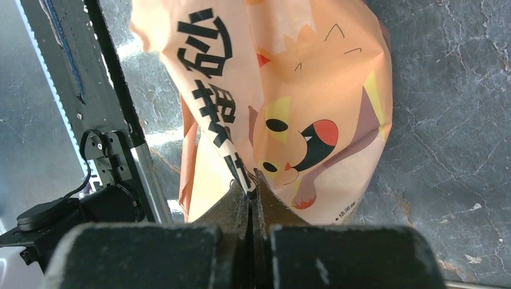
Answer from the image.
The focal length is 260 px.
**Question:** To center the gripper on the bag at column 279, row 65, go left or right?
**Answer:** right

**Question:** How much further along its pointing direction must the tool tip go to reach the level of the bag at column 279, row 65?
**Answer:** roughly 3.6 centimetres

